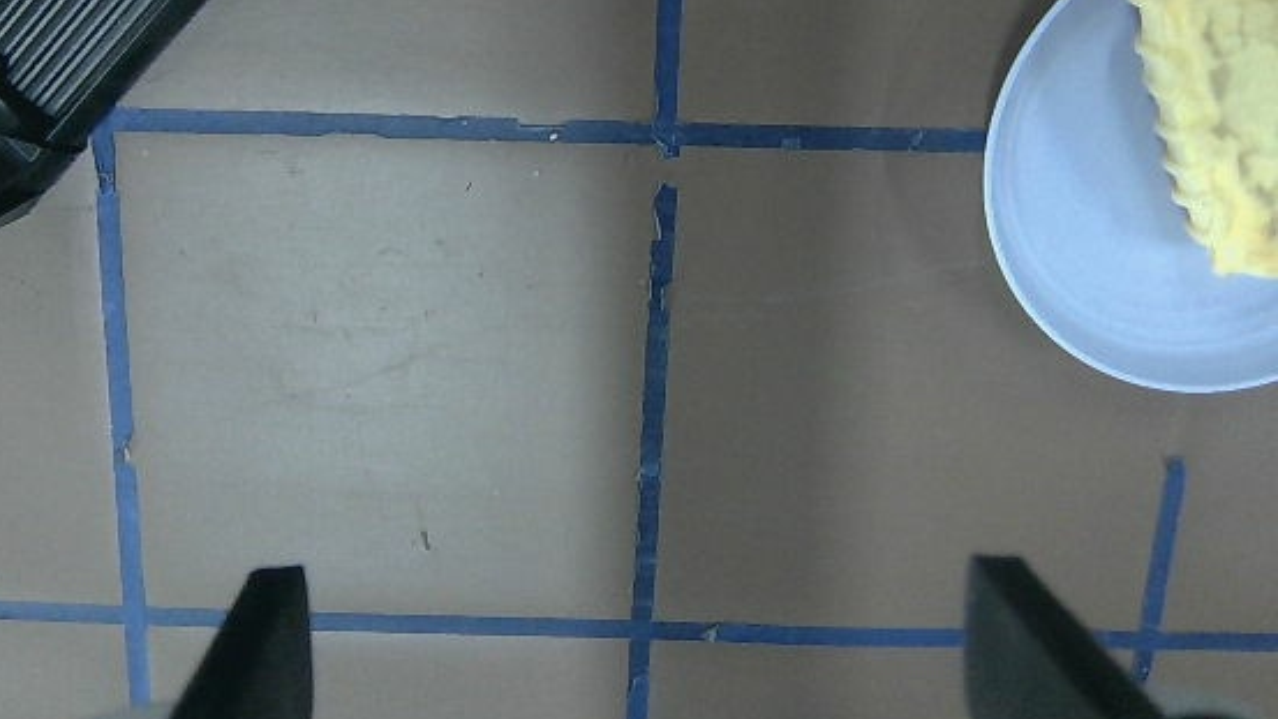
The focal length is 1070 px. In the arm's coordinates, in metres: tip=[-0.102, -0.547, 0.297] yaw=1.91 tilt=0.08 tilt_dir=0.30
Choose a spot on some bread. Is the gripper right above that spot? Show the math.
Bread: pixel (1214, 86)
Spot straight below the gripper: (580, 202)
Gap right in the image ~ 0.235 m
Gap up in the image ~ 0.050 m
Image right, in the arm's axes = (cos(yaw), sin(yaw)) = (cos(1.91), sin(1.91)) = (-0.333, 0.943)
Image up, in the arm's axes = (-sin(yaw), cos(yaw)) = (-0.943, -0.333)
Move = gap right * image right + gap up * image up = 0.235 * (-0.333, 0.943) + 0.050 * (-0.943, -0.333) = (-0.125, 0.205) m
Target = tip + move = (-0.102, -0.547) + (-0.125, 0.205) = (-0.227, -0.342) m
Distance to move = sqrt((-0.125)**2 + 0.205**2) = 0.240 m
Lined up (within 0.02 m)? 0.240 >= 0.02, so no
